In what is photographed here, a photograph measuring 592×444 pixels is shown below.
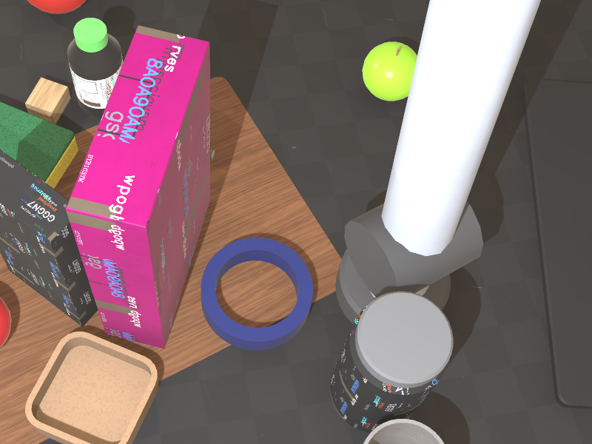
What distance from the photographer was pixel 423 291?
76.7 centimetres

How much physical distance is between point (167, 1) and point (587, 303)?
1.778 ft

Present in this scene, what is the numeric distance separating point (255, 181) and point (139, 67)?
0.27m

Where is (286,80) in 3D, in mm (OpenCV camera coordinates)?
(-10, -150, 921)

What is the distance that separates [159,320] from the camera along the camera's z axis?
0.71 m

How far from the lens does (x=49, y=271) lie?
693 millimetres

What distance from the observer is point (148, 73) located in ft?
2.01

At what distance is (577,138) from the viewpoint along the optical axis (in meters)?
0.91

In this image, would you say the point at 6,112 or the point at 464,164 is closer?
the point at 464,164

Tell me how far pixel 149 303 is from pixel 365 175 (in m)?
0.29

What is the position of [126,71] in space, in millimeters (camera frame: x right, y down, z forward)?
(-119, -106, 612)

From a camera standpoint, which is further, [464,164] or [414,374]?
[414,374]

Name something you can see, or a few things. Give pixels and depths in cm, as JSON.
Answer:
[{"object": "box", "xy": [146, 185], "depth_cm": 57.3}]

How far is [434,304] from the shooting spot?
65.8cm

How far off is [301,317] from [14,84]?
386 mm

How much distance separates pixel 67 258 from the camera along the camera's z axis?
66.3cm

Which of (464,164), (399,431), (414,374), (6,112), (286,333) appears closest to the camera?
(464,164)

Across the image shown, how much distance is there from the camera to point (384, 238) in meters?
0.68
